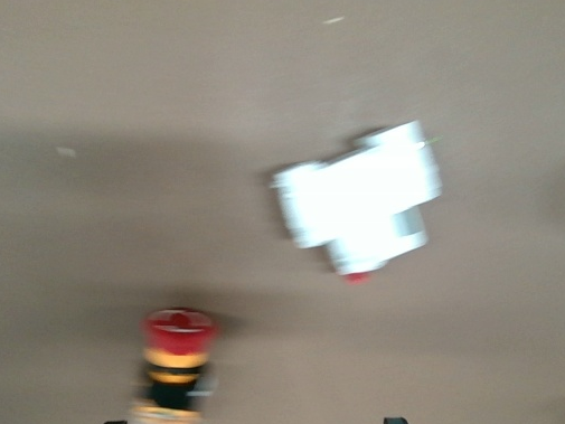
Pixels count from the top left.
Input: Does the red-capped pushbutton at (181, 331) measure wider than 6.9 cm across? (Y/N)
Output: N.
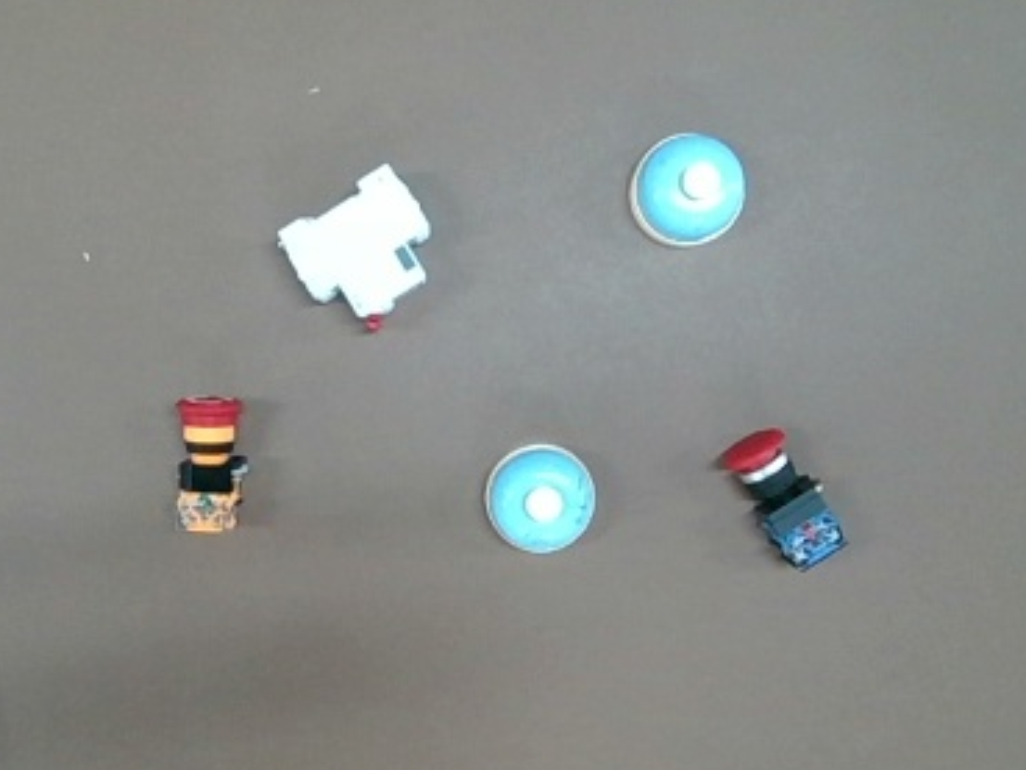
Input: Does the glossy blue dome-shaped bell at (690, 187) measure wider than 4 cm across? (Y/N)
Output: Y.
